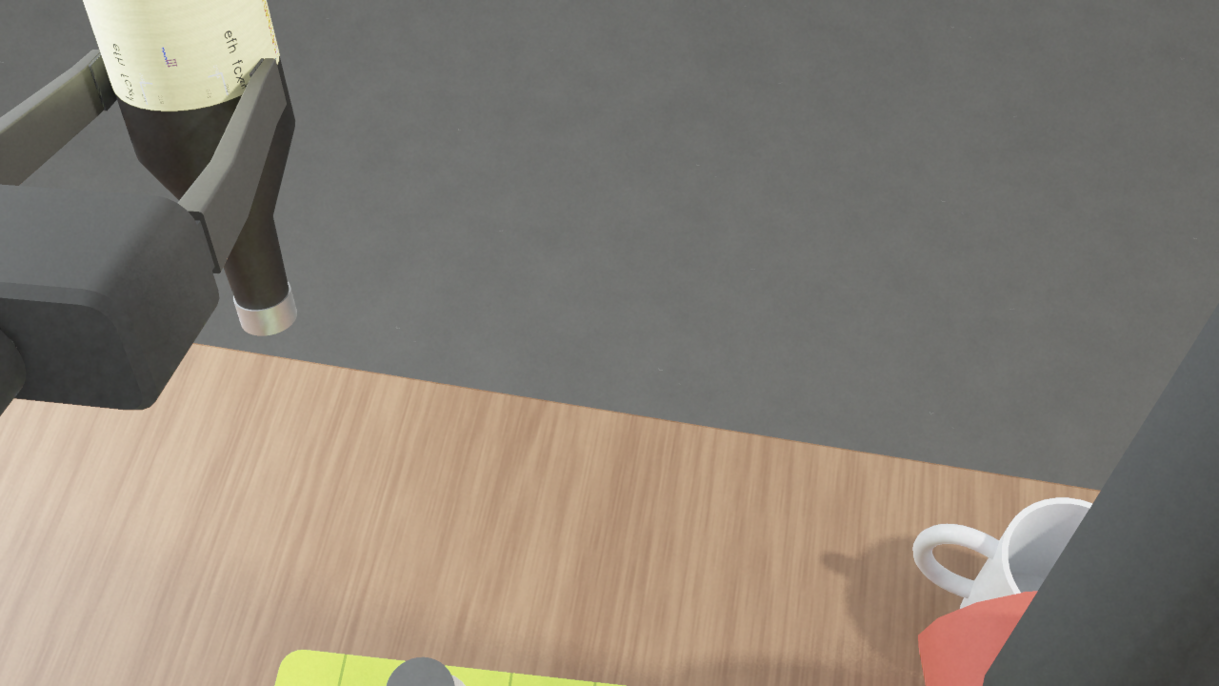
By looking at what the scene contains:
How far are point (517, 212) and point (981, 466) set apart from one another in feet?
2.046

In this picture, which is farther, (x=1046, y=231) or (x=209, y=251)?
(x=1046, y=231)

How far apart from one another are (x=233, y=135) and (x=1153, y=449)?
37.5 centimetres

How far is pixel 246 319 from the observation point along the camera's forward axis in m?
0.710

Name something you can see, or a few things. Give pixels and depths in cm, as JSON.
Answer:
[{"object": "bottle", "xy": [188, 113], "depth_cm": 59.9}]

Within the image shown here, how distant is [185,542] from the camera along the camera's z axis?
74.9cm

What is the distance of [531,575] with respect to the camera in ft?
2.436

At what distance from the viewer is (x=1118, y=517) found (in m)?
0.385

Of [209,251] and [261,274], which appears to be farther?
[261,274]

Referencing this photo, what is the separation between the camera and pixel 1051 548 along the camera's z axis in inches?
28.11

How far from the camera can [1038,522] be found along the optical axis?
68.9 cm

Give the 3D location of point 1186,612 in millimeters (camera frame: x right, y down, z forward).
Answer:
(158, 74, 373)

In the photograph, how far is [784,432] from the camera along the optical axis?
150.7 cm

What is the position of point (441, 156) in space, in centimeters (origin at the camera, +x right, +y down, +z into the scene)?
(-21.2, -23.5, 171.2)

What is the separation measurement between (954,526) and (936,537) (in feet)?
0.037

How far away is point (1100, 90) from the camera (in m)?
1.795

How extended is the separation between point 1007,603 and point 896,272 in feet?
3.606

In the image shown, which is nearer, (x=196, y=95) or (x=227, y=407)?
(x=196, y=95)
